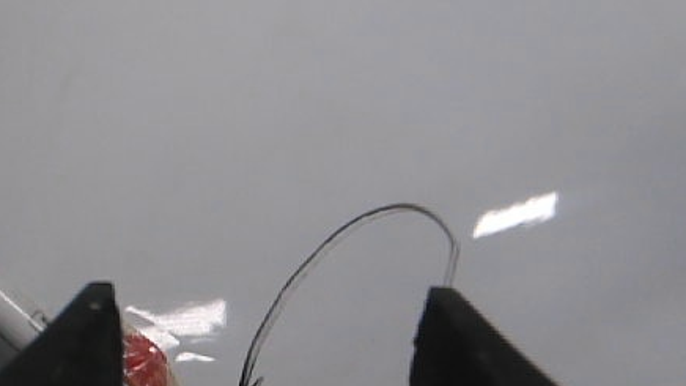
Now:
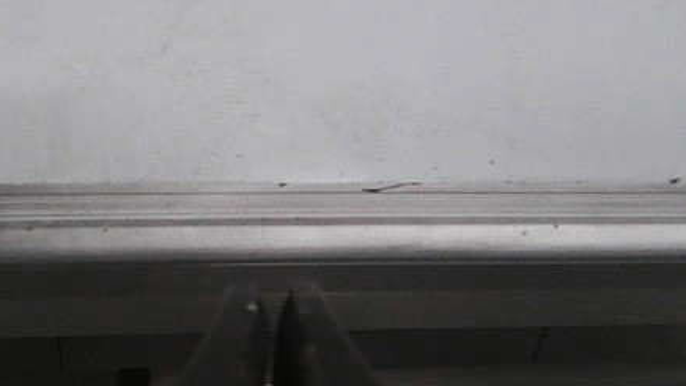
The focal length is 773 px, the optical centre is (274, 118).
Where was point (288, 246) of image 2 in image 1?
out of view
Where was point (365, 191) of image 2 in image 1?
out of view
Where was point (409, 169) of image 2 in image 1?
out of view
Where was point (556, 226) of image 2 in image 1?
out of view
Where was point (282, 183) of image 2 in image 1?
out of view
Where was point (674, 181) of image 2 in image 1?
out of view
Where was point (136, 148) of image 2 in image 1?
out of view
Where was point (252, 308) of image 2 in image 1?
on the gripper
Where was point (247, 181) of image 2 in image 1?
out of view
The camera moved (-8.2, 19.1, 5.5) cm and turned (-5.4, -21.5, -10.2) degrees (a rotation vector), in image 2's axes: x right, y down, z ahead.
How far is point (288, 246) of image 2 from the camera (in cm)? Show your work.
Match in image 1: out of view, so can't triangulate
Depth by eye ≈ 18.4 cm
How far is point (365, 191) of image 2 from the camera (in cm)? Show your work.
Match in image 1: out of view, so can't triangulate
Depth by eye ≈ 19.2 cm
